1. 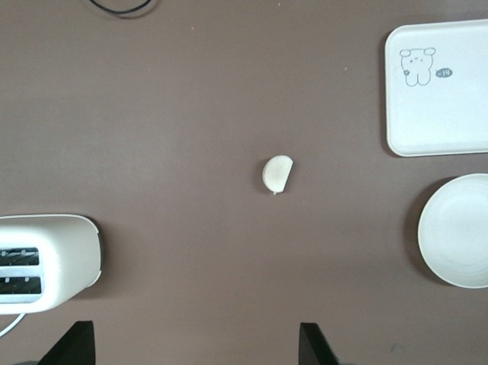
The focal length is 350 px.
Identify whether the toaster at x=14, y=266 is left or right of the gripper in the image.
left

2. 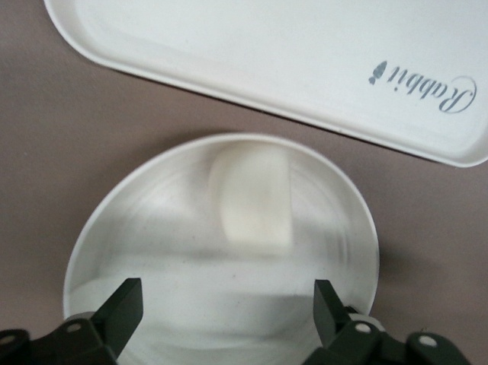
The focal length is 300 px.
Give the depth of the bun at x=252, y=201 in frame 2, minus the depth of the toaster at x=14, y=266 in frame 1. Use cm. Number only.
-32.3

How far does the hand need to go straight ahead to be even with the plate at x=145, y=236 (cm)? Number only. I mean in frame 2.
2.1

